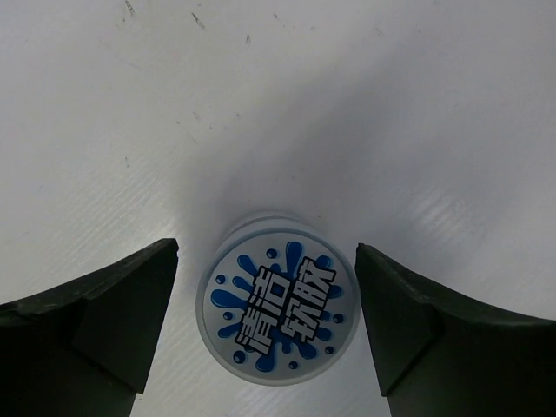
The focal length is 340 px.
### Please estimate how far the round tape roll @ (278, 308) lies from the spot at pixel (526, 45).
212 millimetres

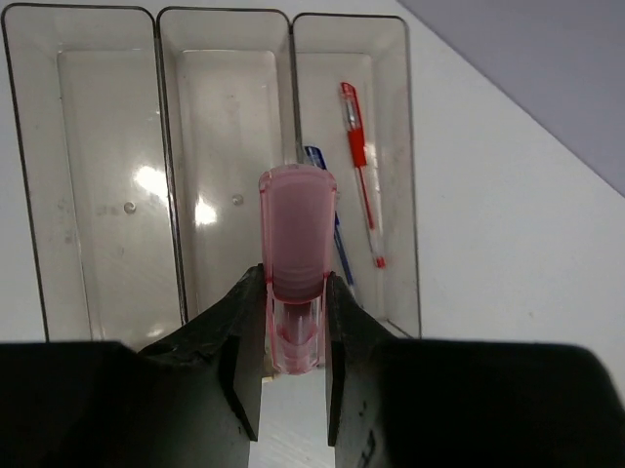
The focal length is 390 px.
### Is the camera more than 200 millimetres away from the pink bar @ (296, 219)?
no

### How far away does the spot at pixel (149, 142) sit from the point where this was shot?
278 millimetres

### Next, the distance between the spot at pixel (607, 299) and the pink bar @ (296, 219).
391 millimetres

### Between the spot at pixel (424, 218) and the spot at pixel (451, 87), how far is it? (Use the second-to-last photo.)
79 millimetres

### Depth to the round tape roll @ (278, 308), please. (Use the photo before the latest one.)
130 millimetres

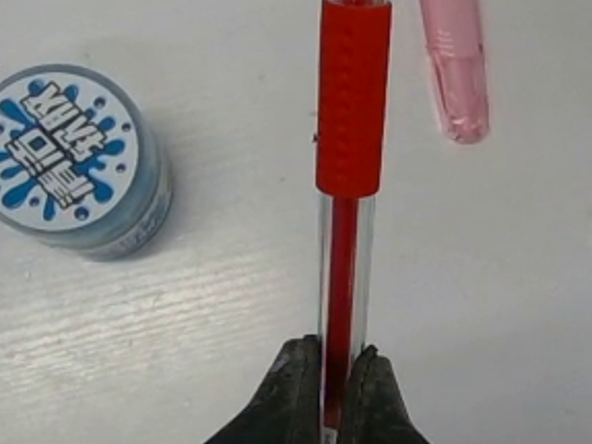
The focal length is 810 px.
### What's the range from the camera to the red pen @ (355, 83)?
120 millimetres

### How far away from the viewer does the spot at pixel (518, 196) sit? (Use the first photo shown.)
207 millimetres

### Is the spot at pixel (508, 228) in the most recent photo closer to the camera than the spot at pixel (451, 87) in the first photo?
no

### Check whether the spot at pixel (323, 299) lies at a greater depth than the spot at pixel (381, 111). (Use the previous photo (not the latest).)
no

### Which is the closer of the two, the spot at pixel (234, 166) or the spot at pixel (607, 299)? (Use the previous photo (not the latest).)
the spot at pixel (234, 166)

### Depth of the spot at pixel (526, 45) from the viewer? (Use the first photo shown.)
200 millimetres

